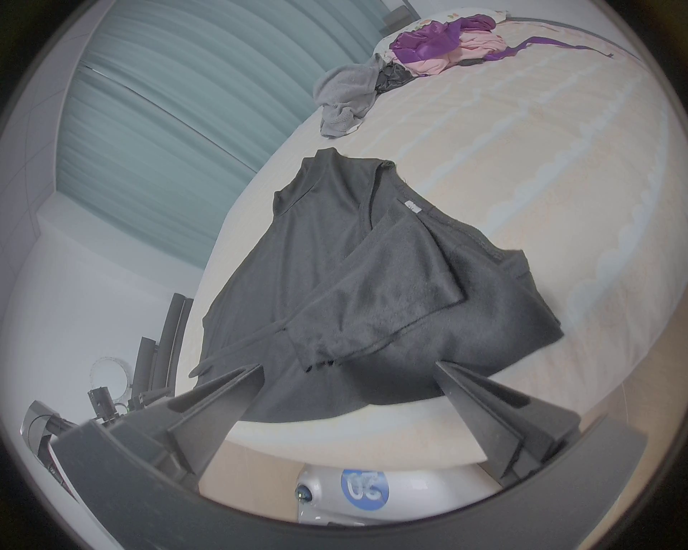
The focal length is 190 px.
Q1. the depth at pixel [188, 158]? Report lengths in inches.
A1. 45.8 inches

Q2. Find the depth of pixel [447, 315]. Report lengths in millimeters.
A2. 99 millimeters

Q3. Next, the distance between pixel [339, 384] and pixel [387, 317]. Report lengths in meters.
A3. 0.061 meters

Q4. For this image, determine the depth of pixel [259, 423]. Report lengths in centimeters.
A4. 17.2 centimeters

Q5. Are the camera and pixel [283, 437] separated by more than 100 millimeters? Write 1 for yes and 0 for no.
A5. 1

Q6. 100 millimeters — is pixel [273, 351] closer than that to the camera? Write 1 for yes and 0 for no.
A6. 0

